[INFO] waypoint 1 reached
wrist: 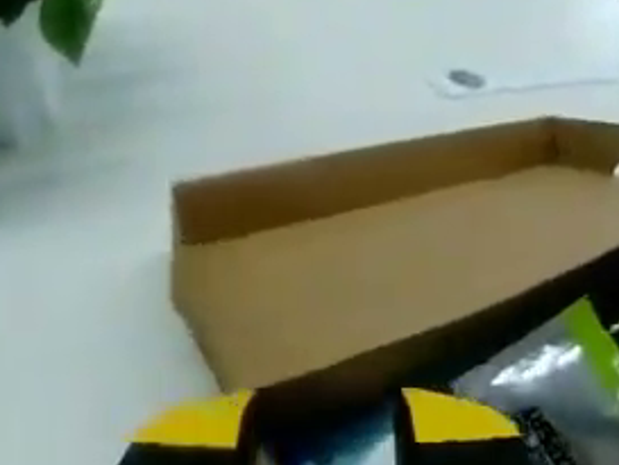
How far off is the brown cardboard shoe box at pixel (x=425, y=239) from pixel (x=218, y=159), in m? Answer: About 0.194m.
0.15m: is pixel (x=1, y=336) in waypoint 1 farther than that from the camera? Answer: Yep.
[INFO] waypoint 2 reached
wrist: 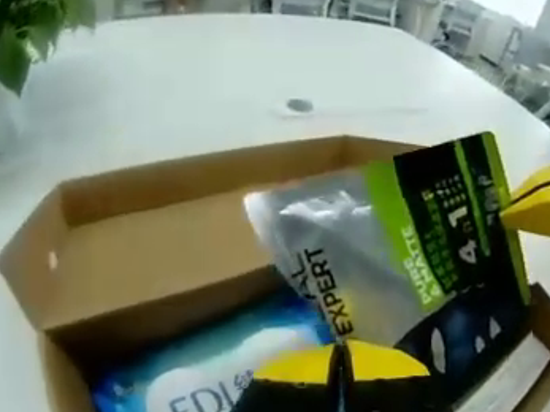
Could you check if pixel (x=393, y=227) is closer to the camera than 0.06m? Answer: Nope.
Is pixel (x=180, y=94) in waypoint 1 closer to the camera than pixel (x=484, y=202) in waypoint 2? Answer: Nope.
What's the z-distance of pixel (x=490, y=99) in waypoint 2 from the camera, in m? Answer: About 0.696m.
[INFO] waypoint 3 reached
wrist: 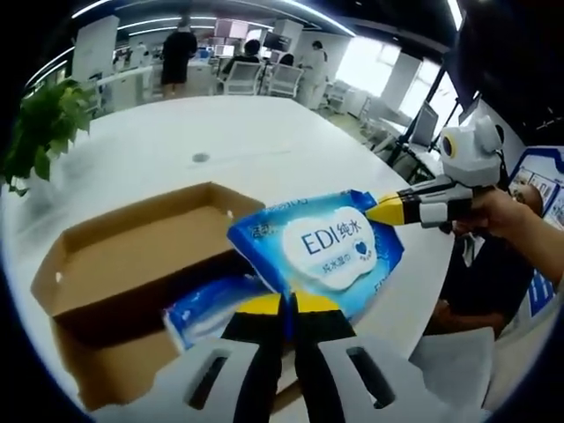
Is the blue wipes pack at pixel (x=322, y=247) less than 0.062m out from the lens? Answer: Nope.
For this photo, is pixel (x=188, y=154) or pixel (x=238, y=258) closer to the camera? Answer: Pixel (x=238, y=258).
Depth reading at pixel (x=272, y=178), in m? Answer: About 0.419m.
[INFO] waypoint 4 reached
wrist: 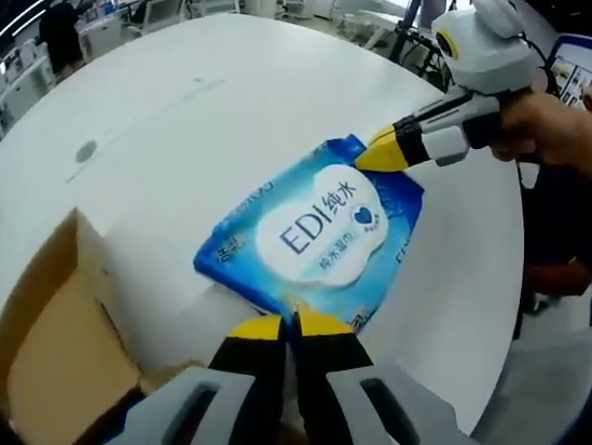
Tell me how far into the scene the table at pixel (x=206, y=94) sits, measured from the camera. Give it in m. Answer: About 0.280m.
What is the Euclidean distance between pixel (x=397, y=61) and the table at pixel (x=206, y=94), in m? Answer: About 0.719m.
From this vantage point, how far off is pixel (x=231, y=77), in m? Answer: About 0.311m.
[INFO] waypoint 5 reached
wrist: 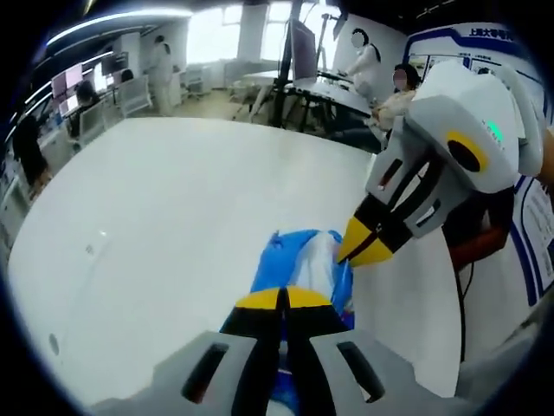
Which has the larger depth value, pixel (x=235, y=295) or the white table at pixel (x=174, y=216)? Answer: The white table at pixel (x=174, y=216).
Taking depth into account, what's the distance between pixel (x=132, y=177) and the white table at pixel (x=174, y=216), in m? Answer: About 0.175m.
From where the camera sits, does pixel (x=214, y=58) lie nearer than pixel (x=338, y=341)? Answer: Nope.
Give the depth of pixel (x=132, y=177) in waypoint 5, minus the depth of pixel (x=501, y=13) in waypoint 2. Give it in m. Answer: -3.284m.
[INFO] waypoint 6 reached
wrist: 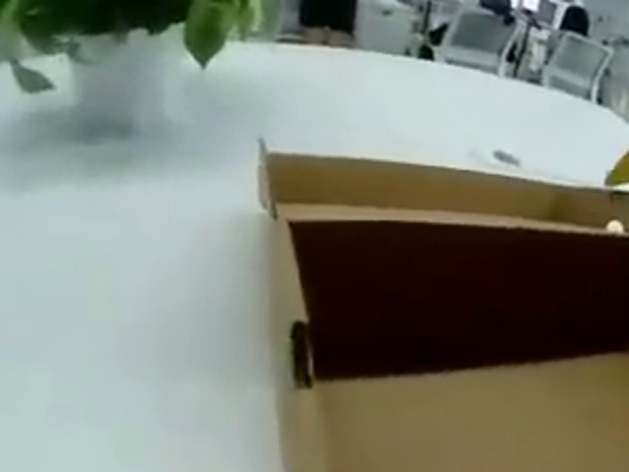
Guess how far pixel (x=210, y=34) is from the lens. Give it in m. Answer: About 0.381m.
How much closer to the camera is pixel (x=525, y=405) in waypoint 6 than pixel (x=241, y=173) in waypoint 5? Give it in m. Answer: 0.096m.
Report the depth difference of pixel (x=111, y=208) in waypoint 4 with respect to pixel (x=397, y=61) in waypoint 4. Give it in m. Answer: About -0.436m.
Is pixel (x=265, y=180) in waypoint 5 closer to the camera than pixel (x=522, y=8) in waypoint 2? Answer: Yep.
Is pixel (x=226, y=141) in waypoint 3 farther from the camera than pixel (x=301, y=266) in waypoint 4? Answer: Yep.
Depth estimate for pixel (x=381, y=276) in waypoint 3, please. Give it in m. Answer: About 0.167m.
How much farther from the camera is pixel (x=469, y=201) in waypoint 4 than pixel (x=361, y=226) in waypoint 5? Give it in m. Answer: 0.121m.
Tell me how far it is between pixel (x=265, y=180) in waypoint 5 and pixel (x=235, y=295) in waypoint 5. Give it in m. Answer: About 0.193m.
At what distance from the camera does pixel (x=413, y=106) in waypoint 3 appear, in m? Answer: About 3.218m.
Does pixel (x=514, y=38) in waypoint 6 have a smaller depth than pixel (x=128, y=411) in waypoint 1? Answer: Nope.
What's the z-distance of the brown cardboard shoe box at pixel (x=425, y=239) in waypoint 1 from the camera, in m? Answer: About 0.252m.
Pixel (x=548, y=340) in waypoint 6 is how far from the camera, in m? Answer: About 0.254m.
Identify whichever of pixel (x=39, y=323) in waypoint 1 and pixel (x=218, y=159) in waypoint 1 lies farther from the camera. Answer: Pixel (x=218, y=159) in waypoint 1.
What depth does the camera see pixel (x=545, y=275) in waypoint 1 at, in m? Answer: About 0.184m.
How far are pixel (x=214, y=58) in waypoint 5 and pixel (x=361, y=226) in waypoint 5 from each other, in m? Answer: About 5.015m.
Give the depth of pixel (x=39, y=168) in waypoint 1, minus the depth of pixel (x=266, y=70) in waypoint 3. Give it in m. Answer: -2.224m.
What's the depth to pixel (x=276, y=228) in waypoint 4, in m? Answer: About 0.149m.
